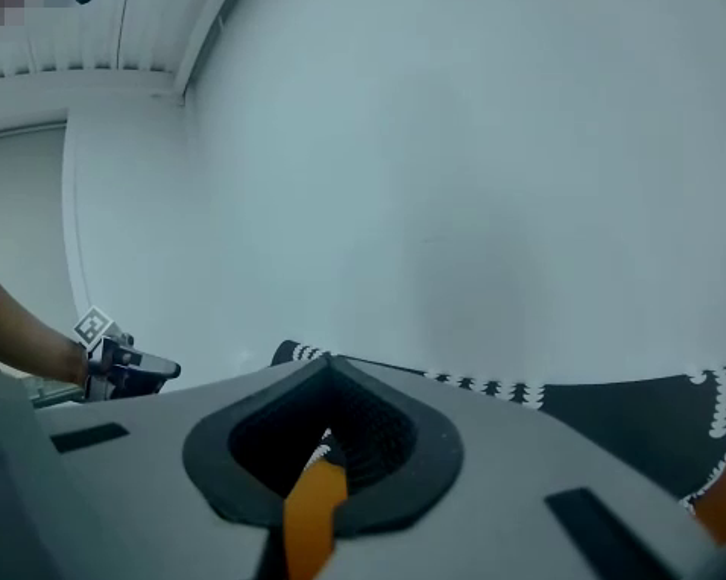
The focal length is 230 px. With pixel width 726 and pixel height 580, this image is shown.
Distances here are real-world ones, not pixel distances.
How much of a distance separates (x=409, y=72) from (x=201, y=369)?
187.0 centimetres

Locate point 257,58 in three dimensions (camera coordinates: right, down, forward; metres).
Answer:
(-0.429, -0.982, 0.616)

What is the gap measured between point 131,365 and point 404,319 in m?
0.580

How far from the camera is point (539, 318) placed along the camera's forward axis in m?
0.411

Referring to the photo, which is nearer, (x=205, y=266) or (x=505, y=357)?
(x=505, y=357)

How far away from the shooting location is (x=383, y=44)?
0.382 meters

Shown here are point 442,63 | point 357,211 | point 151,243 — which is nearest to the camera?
point 442,63

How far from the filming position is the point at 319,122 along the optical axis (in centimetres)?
56.6

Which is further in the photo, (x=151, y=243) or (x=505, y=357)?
(x=151, y=243)

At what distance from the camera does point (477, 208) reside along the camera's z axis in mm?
424

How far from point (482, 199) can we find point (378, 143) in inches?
11.00

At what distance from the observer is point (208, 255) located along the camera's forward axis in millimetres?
1366

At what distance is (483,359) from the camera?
0.503m

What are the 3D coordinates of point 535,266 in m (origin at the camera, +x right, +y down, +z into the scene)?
(0.330, -0.035, 0.393)

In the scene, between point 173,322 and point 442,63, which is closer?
point 442,63

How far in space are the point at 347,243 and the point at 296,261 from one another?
0.831 ft

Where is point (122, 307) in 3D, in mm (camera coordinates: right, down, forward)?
(-1450, 169, 975)

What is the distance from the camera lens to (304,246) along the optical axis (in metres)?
0.754

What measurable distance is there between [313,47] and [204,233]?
4.434 ft

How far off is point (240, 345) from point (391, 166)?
1434mm

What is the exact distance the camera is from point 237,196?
95.3cm

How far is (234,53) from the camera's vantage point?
2.261 feet

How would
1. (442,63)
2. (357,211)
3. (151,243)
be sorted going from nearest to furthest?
(442,63) → (357,211) → (151,243)
